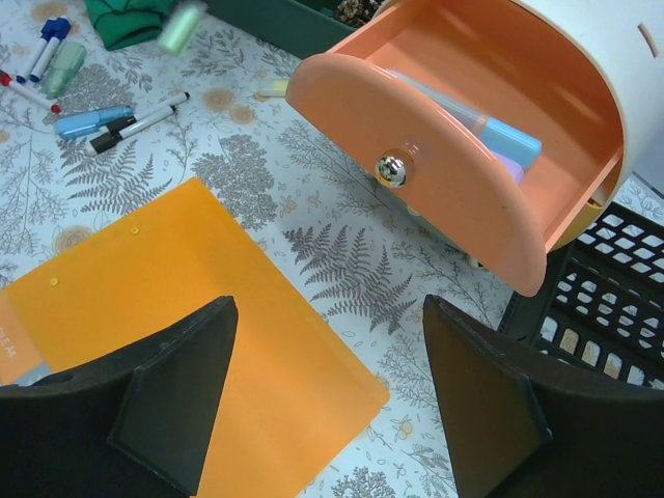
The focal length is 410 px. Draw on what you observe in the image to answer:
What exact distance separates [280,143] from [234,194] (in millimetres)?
87

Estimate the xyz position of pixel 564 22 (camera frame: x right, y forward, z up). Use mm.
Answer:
(131, 228, 131)

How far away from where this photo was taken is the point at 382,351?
0.397m

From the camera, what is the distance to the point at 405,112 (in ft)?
0.703

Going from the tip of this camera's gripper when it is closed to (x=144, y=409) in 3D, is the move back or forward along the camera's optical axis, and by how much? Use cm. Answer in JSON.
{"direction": "back", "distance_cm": 7.1}

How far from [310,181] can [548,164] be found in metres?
0.259

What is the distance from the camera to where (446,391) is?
0.121m

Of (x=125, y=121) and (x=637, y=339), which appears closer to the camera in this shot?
(x=637, y=339)

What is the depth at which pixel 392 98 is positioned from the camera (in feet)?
0.699

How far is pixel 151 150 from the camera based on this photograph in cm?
47.1

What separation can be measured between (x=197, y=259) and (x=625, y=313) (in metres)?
0.451

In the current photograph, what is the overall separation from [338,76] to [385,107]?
0.036 metres

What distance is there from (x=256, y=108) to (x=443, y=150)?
14.06 inches

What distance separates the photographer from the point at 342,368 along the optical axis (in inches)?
15.19

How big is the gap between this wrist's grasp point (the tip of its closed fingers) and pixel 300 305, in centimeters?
26.3

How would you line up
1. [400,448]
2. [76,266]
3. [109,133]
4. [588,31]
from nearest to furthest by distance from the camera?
[588,31], [400,448], [76,266], [109,133]

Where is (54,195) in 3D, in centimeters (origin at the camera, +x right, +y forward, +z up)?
(-30.1, 43.7, 6.3)

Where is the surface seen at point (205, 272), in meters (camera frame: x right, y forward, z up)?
(-0.127, 0.410, -0.019)

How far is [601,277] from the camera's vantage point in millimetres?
431

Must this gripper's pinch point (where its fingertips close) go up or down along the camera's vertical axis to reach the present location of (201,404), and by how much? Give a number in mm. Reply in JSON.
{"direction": "down", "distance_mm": 22}

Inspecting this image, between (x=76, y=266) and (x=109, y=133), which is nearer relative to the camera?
(x=76, y=266)

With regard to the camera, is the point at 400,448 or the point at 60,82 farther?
the point at 60,82

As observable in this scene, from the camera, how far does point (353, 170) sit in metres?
0.482

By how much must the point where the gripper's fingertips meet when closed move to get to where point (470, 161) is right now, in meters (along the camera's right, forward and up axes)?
(0.070, 0.054, 0.065)

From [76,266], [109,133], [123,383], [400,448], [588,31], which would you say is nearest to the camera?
[123,383]

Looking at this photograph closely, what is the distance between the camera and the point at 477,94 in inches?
11.86

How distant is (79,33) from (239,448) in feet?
1.840
